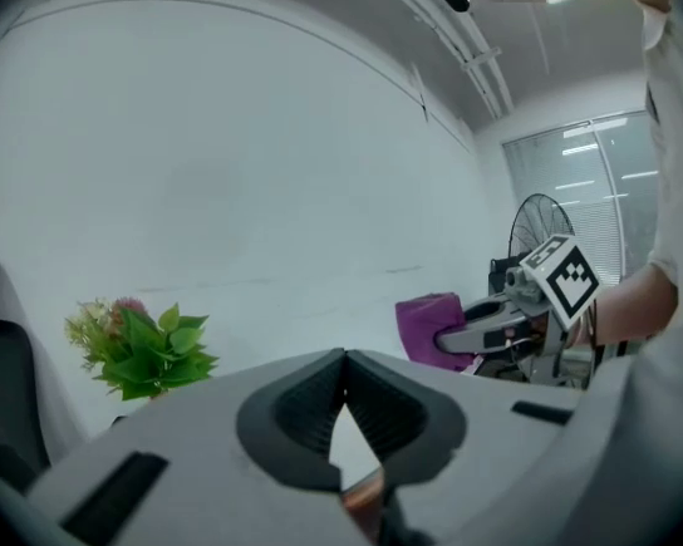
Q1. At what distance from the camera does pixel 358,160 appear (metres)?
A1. Pixel 358,160 sits about 0.625 metres away.

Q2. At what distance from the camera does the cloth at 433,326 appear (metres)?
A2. The cloth at 433,326 sits about 0.197 metres away.

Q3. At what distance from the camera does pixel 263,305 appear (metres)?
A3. Pixel 263,305 sits about 0.452 metres away.

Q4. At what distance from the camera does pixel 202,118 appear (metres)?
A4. Pixel 202,118 sits about 0.333 metres away.

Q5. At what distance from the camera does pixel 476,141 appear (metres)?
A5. Pixel 476,141 sits about 1.682 metres away.

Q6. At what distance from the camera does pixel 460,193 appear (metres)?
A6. Pixel 460,193 sits about 1.174 metres away.

